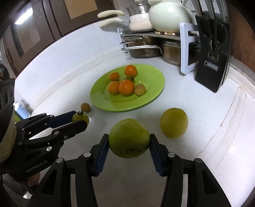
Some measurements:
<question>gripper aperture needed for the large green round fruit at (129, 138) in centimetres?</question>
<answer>4.6</answer>
